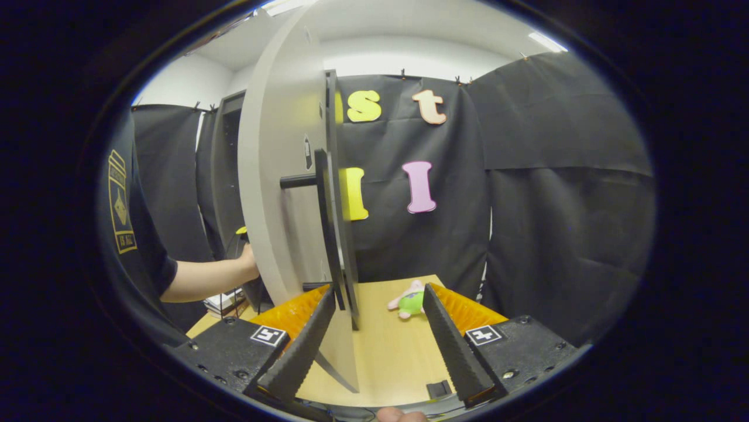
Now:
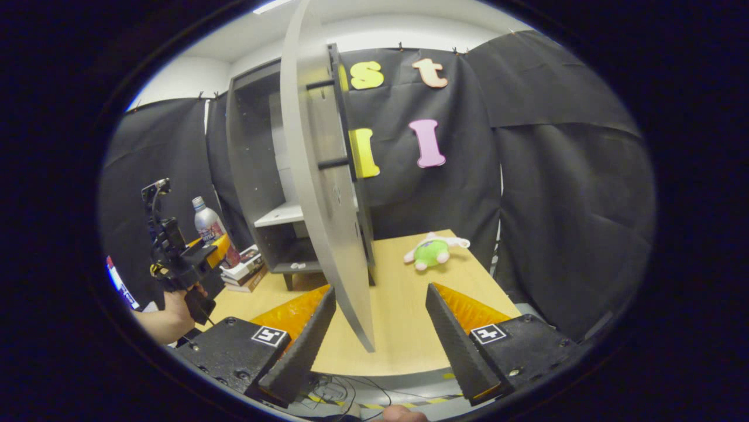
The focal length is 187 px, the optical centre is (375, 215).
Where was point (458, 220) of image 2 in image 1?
[444, 265]
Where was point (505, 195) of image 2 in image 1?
[493, 240]
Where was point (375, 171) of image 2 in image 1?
[364, 214]
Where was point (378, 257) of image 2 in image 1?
[361, 301]
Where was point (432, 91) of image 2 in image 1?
[430, 128]
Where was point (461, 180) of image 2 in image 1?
[450, 226]
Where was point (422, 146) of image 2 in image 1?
[413, 191]
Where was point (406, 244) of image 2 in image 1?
[391, 290]
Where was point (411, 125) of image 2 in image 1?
[404, 167]
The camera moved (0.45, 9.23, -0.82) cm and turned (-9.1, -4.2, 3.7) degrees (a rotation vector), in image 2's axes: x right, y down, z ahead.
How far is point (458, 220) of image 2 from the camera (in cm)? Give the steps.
Match in image 1: (444, 265)
Lens distortion: too large to triangulate
Depth by eye ~ 95.1 cm
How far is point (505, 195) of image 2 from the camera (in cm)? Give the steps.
Match in image 1: (493, 240)
Lens distortion: too large to triangulate
Depth by eye ~ 84.9 cm
